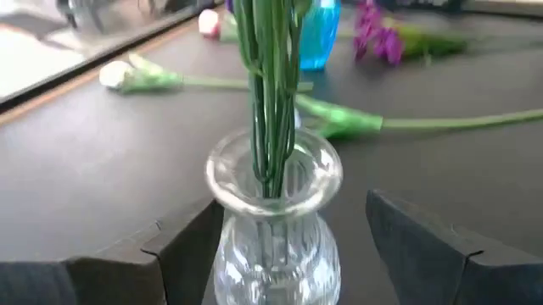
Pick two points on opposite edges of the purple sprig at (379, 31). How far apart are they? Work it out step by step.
Real size ≈ 6.3 cm
Edges: (356, 29), (397, 33)
Apparent size = √((397 - 356)² + (33 - 29)²) = 41 px
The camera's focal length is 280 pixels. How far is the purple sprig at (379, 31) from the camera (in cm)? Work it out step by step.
Depth = focal length · real size / apparent size = 280 · 6.3 / 41 = 43.0 cm
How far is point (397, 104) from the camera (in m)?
0.35
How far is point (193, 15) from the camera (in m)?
0.65
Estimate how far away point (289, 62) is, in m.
0.08
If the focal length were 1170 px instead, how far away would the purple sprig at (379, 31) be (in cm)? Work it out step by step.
Depth = focal length · real size / apparent size = 1170 · 6.3 / 41 = 179.8 cm
